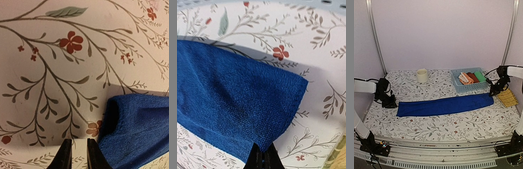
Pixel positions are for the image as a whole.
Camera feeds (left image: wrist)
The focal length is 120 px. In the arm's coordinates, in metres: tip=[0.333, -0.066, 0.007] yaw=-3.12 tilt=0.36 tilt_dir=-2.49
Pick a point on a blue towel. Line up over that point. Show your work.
Blue towel: pixel (150, 123)
Spot straight below the gripper: (77, 139)
Offset right in the image ≈ 0.078 m
Offset up in the image ≈ 0.004 m
Image right, in the arm's axes = (cos(yaw), sin(yaw)) = (cos(-3.12), sin(-3.12)) = (-1.000, -0.022)
Image up, in the arm's axes = (-sin(yaw), cos(yaw)) = (0.022, -1.000)
Move = offset right × image right + offset up × image up = 0.078 × (-1.000, -0.022) + 0.004 × (0.022, -1.000) = (-0.078, -0.006) m
Goal = tip + move = (0.333, -0.066) + (-0.078, -0.006) = (0.255, -0.072) m
Distance to move = √((-0.078)² + (-0.006)²) = 0.078 m
Lined up to begin with (within 0.02 m)? 0.078 ≥ 0.02, so no
